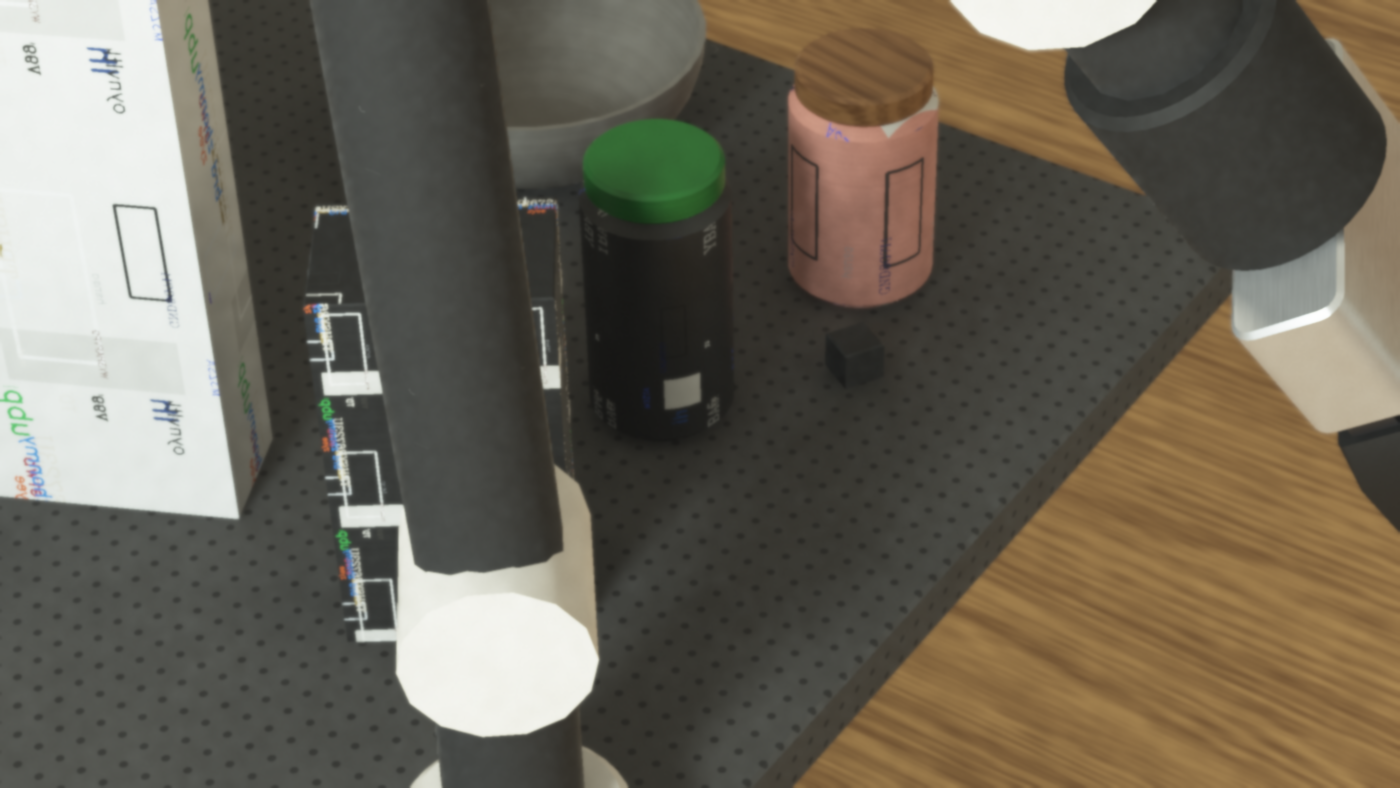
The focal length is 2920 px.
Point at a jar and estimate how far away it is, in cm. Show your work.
Location: (862, 167)
Edge pixels: (863, 28), (863, 307)
Apparent span = 307 - 28 = 279 px
Physical span ≈ 13.0 cm
Depth = focal length × physical span / apparent span = 2920 × 13.0 / 279 = 136.1 cm
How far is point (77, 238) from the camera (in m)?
1.179
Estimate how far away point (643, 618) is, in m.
1.214
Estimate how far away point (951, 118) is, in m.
3.128
